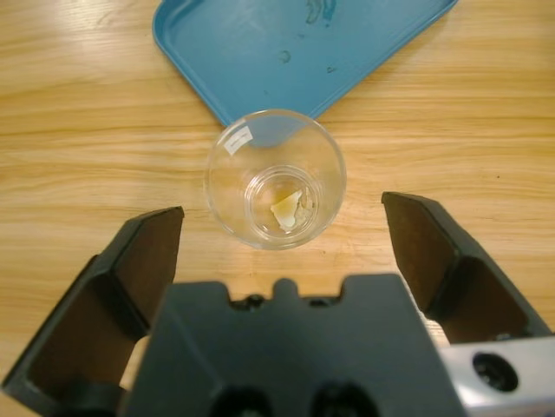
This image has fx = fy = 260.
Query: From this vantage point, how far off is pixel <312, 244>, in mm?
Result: Roughly 209 mm from the viewpoint.
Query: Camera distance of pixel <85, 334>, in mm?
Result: 64 mm or so.
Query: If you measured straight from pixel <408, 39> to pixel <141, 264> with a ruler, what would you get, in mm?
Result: About 259 mm, straight-line.
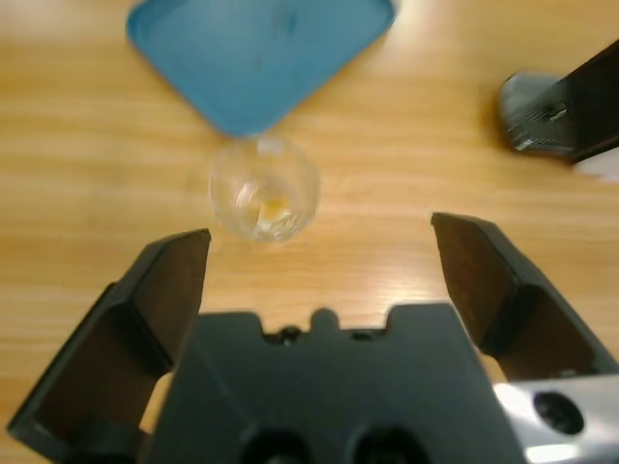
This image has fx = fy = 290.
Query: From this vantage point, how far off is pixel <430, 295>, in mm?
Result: Roughly 282 mm from the viewpoint.
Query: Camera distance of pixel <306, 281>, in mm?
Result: 270 mm or so.
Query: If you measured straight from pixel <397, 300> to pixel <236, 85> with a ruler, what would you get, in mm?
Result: About 259 mm, straight-line.
